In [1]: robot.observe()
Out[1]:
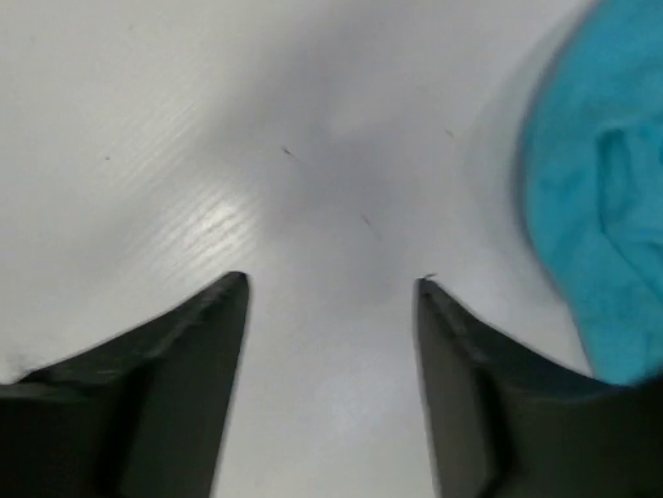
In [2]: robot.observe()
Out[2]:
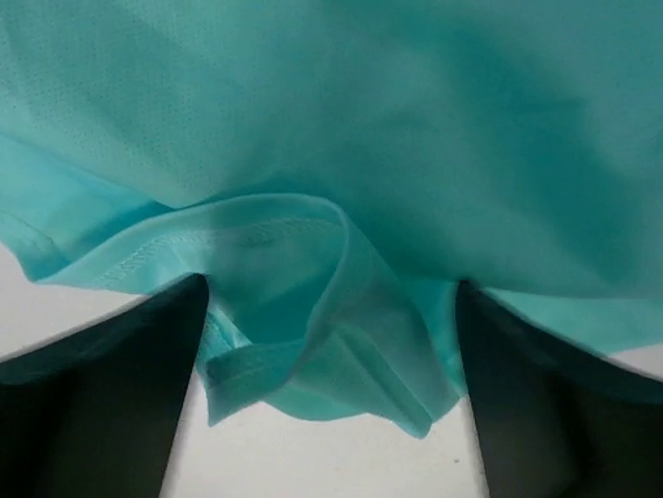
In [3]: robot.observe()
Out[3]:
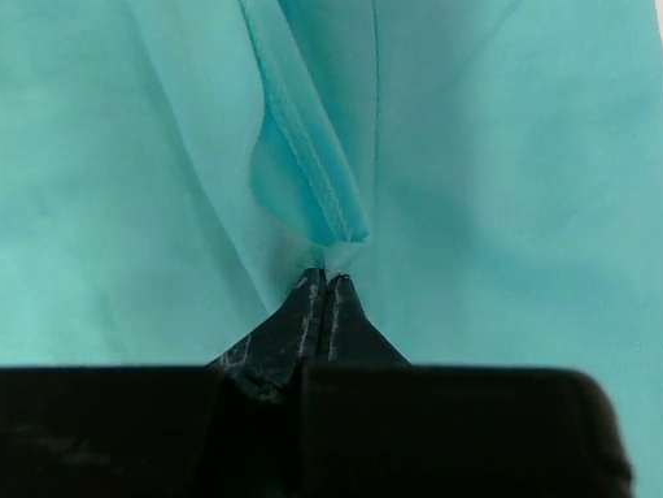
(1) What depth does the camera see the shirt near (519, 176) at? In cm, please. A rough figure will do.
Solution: I'd say 17 cm.
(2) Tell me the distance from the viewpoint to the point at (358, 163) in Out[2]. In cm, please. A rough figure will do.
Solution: Depth: 14 cm.
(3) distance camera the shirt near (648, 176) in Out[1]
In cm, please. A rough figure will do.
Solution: Maybe 28 cm.
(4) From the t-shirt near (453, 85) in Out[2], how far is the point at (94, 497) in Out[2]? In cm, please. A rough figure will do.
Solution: About 12 cm.
